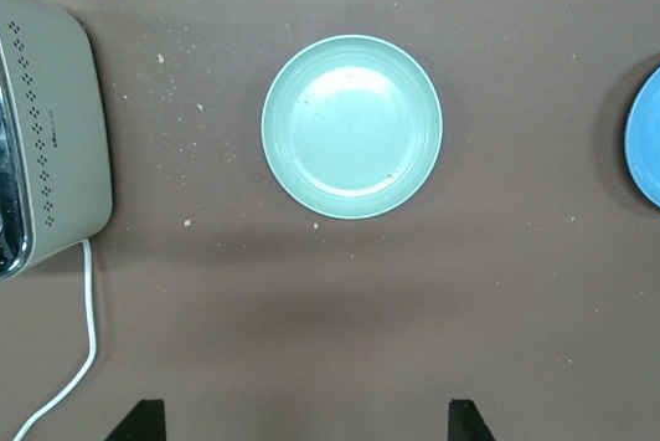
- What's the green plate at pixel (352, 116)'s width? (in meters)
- I'd say 0.199 meters.
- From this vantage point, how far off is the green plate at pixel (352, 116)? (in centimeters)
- Estimated at 54.2 centimeters.
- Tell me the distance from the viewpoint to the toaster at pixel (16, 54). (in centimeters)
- Approximately 37.9 centimeters.
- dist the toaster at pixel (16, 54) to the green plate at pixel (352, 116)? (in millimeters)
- roughly 318 millimeters
